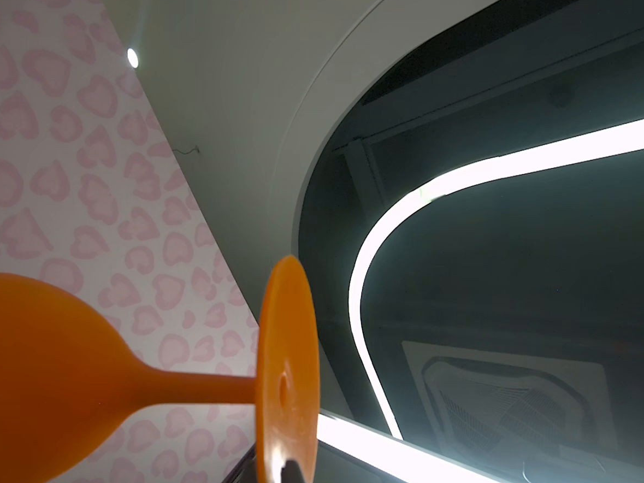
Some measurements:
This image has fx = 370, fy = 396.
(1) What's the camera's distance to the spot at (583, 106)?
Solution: 1.82 m
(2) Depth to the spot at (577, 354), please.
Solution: 1.87 m
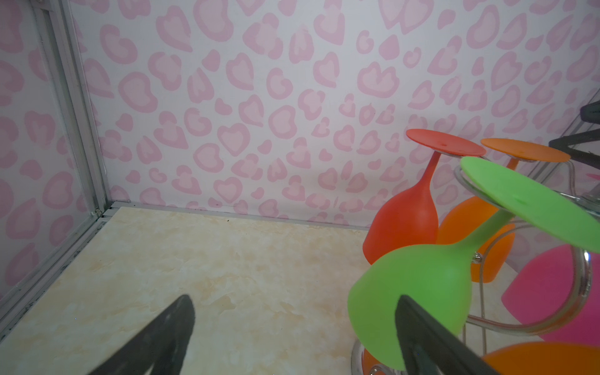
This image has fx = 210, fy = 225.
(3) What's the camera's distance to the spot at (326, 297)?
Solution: 0.42 m
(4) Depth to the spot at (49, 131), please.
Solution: 0.38 m
